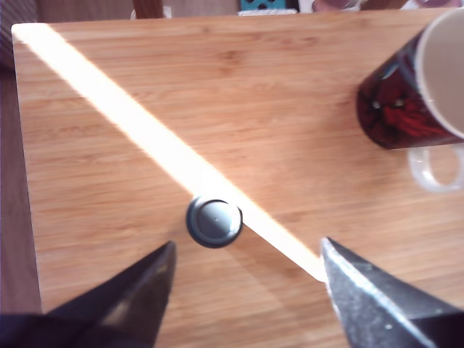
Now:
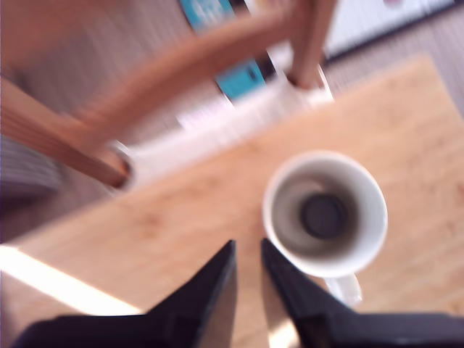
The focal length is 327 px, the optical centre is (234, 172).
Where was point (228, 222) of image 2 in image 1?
[313, 89]
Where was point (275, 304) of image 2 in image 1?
on the gripper
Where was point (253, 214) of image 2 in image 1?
[341, 90]
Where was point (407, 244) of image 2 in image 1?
out of view
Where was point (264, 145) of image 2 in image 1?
[374, 22]
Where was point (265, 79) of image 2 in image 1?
hidden
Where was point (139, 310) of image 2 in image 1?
[188, 150]
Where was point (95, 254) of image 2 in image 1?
[154, 69]
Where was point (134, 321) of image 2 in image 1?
on the gripper
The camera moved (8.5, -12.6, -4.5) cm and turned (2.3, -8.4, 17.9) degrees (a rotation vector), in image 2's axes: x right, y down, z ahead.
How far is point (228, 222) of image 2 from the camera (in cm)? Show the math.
In image 1: (313, 89)
Lens distortion: small
Corrected for the turn = (313, 89) rotated by (-2.3, 8.4, -17.9) degrees = (335, 71)
Shift in y = 71 - 222 = -151 px
Pixels from centre = 71 - 172 = -101 px
Depth = (focal length * move down - pixels from centre * move ahead) / shift = (327 * (-12.6) - (-101) * (-4.5)) / (-151) = (-4120.2 - 454.5) / (-151) = -4574.7 / (-151) = 30.3 cm
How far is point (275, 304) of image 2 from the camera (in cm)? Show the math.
In image 1: it moves with the camera, so can't triangulate
Depth: about 9.7 cm
